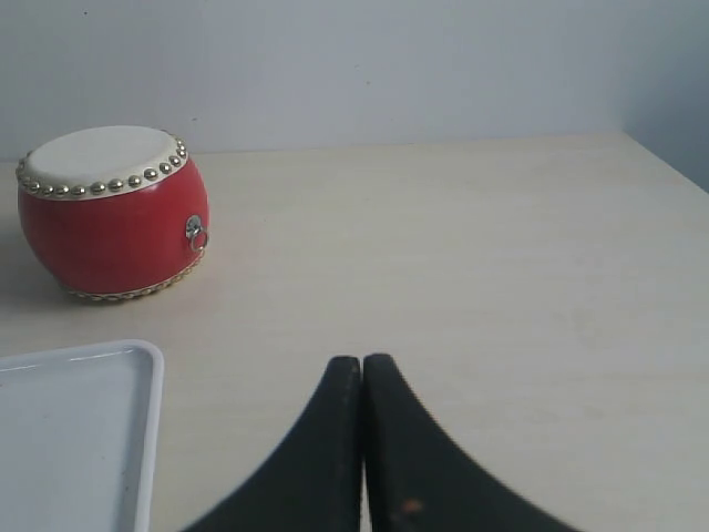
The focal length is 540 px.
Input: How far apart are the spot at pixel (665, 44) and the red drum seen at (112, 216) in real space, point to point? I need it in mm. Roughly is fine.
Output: 640 mm
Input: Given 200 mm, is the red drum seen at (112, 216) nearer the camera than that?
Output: no
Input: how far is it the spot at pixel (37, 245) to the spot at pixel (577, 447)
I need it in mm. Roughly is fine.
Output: 392 mm
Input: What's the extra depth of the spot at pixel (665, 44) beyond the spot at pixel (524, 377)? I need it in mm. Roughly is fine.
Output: 289 mm
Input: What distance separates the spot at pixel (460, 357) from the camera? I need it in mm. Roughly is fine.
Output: 379 mm
